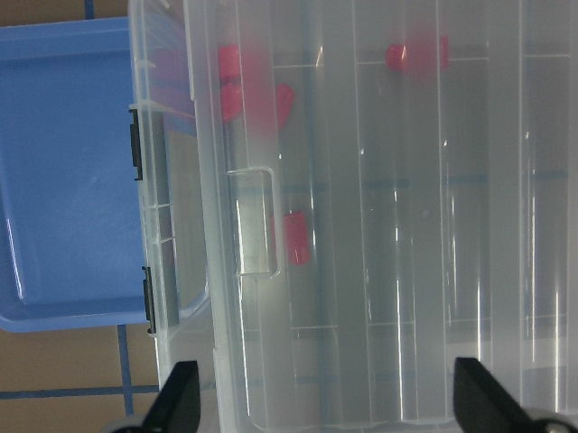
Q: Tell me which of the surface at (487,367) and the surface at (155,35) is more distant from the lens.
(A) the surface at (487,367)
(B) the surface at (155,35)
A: A
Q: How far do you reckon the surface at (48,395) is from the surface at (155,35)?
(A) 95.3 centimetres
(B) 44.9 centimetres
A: B
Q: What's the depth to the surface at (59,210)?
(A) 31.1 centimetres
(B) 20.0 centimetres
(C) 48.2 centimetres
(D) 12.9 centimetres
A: C
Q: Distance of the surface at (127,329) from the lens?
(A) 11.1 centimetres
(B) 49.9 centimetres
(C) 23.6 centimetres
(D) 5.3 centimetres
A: B
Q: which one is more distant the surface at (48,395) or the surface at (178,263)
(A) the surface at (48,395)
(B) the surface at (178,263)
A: A
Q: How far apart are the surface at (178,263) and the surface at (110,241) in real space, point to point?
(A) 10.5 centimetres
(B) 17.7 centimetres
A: B
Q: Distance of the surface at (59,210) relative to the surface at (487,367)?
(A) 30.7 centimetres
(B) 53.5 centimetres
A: B
